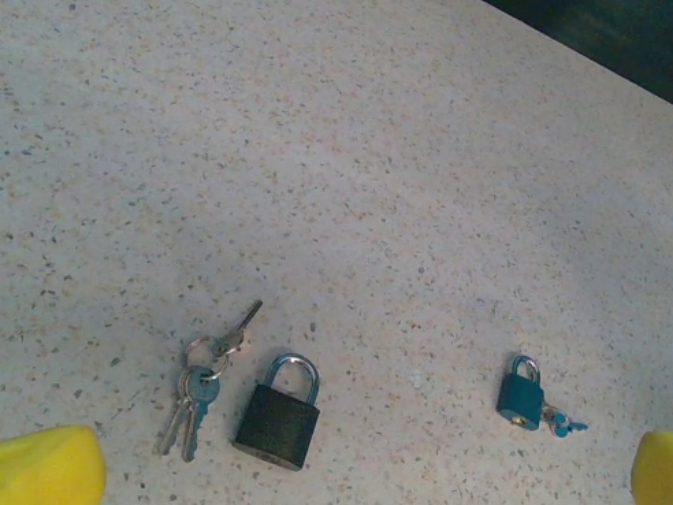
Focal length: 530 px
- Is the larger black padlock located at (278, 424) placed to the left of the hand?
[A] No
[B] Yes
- [B]
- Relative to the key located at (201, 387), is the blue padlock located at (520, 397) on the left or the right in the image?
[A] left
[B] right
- [B]
